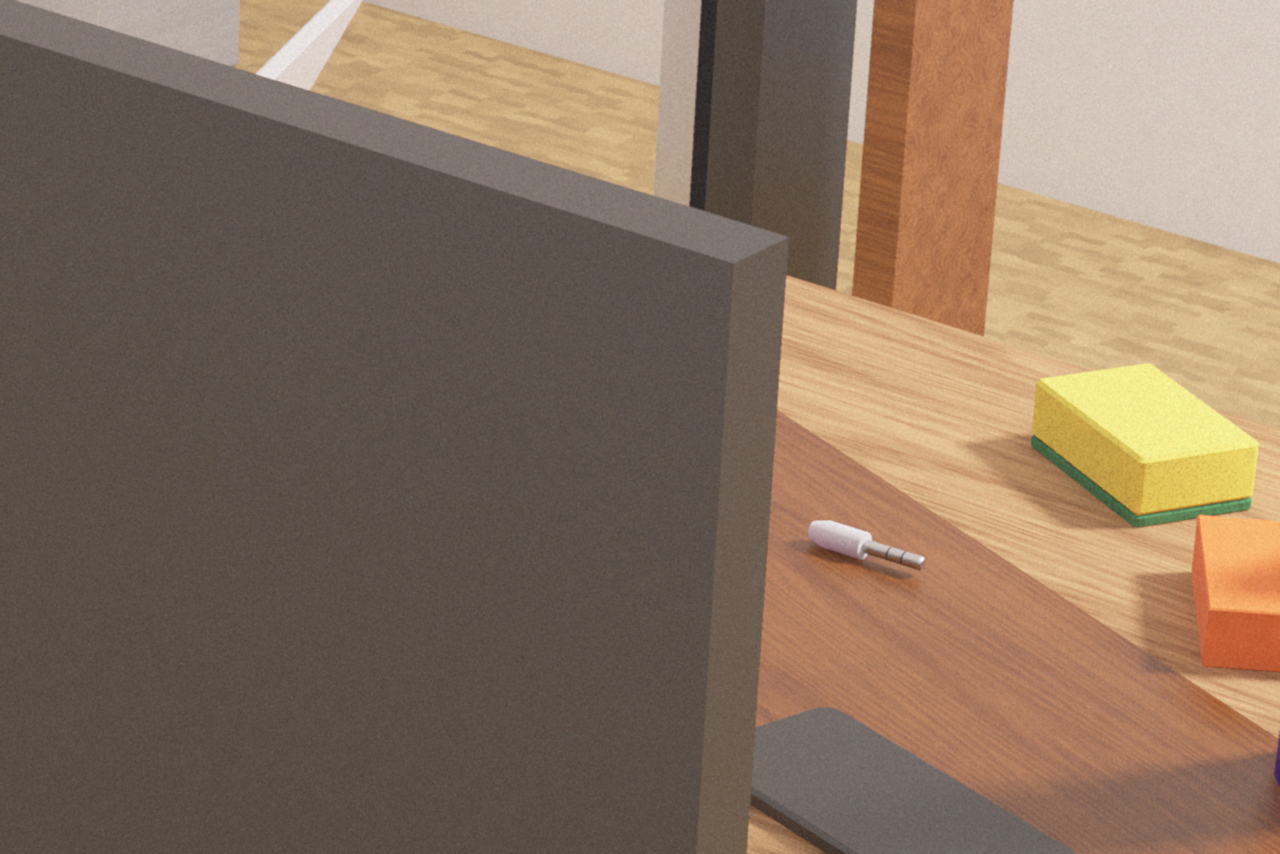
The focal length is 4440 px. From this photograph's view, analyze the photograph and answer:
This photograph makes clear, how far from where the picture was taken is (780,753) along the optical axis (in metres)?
1.80

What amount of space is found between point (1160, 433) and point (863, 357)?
206 mm

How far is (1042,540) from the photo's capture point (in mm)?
2021

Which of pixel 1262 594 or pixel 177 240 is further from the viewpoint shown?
pixel 1262 594

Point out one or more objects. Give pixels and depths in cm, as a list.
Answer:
- sponge (1143, 445): 203.8 cm

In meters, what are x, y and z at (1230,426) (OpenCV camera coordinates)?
(0.275, 0.000, 2.063)

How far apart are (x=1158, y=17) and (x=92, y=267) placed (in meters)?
3.90

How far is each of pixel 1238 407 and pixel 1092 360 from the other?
6.80 inches

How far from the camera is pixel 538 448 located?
948 mm

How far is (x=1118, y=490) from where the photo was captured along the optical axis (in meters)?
2.04

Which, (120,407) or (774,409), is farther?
(120,407)

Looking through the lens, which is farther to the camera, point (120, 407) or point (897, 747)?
point (897, 747)

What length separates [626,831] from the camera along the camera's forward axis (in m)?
0.97

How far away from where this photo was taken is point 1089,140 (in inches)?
193.95

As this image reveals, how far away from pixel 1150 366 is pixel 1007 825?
0.43 m

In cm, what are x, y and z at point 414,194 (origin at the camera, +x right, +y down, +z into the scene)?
(-4.8, -5.0, 94.7)

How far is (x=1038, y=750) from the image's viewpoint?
1833 millimetres

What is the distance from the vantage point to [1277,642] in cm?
190.4
